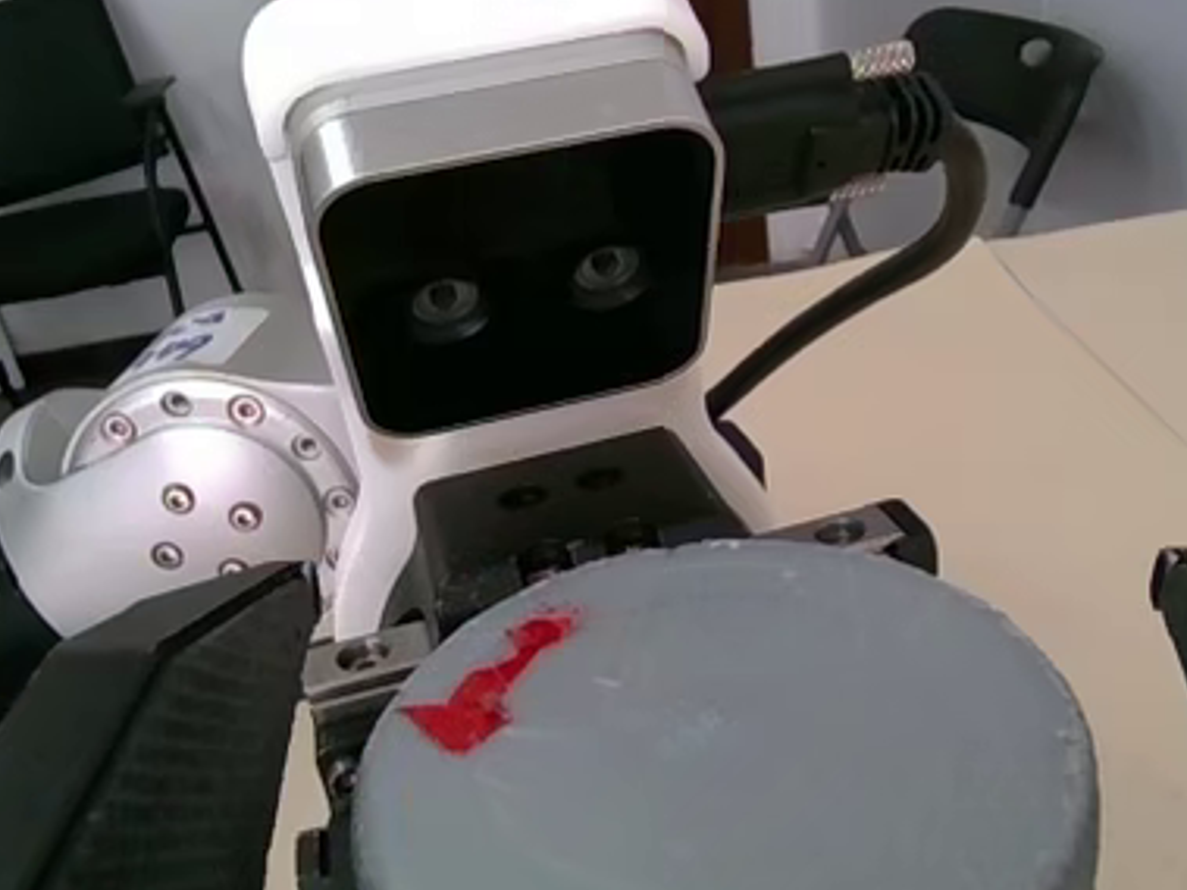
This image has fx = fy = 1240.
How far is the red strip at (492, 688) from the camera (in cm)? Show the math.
Actual size ~ 1.2 cm
Edge pixels: (429, 735), (574, 630)
Size in the image = sqrt((574 - 429)**2 + (735 - 630)**2) = 179 px
Distance from the camera = focal length * actual size / size in the image = 1240 * 1.2 / 179 = 8.3 cm
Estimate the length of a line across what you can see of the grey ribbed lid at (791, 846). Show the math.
Actual size ~ 4.4 cm
Edge pixels: (358, 846), (1094, 846)
Size in the image = 1094 - 358 = 736 px
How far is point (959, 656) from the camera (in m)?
0.081
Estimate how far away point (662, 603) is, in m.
0.087
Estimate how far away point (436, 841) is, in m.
0.074
